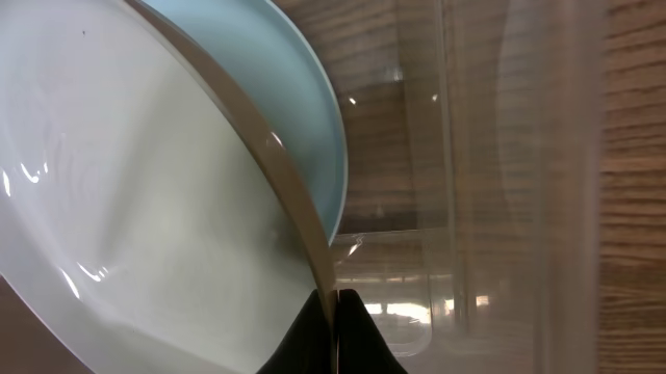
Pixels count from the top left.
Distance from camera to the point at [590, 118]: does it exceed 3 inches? yes
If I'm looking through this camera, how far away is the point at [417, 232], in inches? roughly 7.5 inches
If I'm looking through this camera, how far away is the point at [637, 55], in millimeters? roughly 152 millimeters
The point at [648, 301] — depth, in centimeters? roughly 17.3 centimeters
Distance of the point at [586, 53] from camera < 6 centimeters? no
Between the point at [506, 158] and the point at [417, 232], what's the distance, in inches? roughly 2.4 inches
